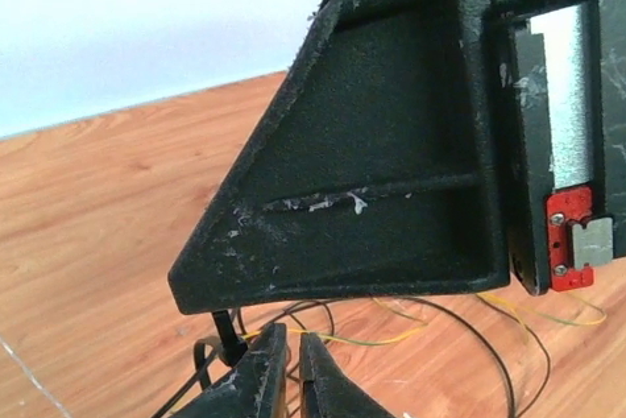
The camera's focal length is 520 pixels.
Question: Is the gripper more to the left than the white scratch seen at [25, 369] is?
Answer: no

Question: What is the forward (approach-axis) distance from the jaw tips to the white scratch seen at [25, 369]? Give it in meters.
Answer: 0.07 metres

